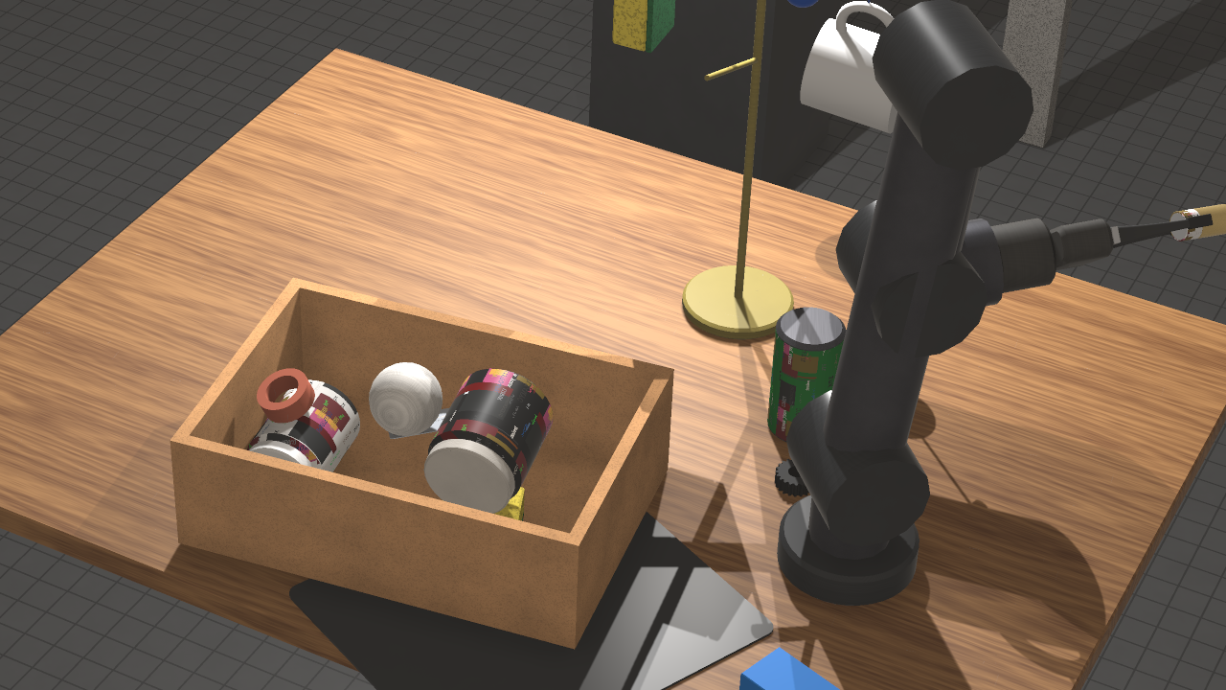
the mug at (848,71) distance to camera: 2.53 m
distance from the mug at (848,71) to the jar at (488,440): 0.49 m
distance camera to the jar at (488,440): 2.37 m
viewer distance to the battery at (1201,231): 2.35 m
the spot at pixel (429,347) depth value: 2.57 m
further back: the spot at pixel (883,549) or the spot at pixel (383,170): the spot at pixel (383,170)
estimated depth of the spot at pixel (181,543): 2.47 m
